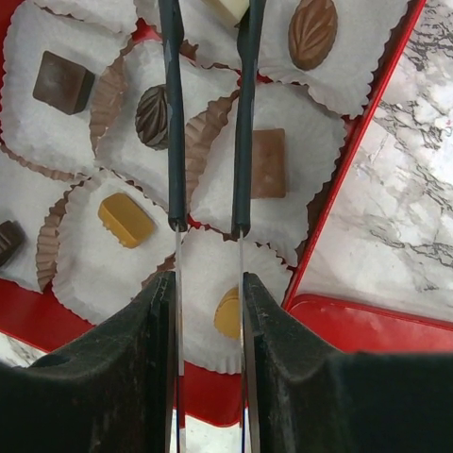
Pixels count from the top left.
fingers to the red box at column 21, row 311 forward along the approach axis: 3.3 centimetres
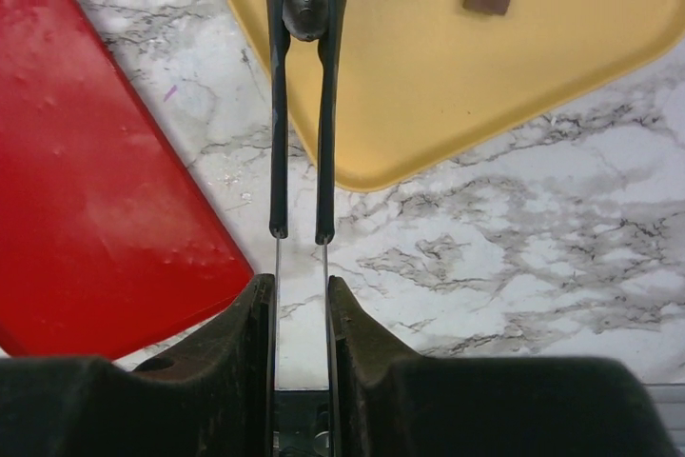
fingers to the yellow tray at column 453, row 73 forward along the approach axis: 13.8 centimetres
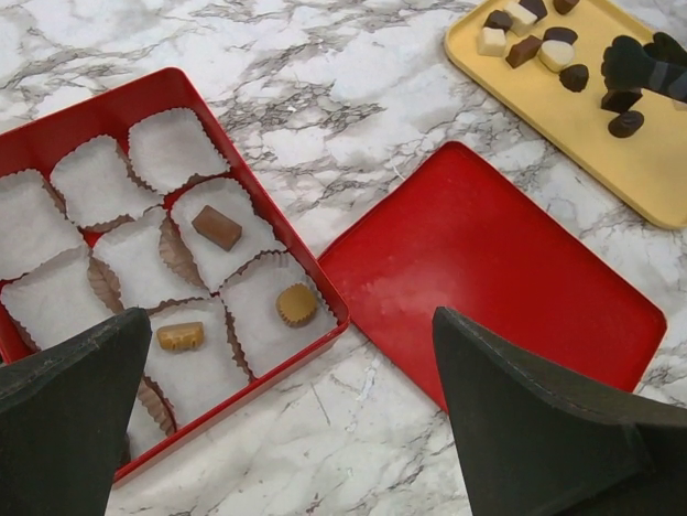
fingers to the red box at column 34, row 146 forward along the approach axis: 21.8 centimetres
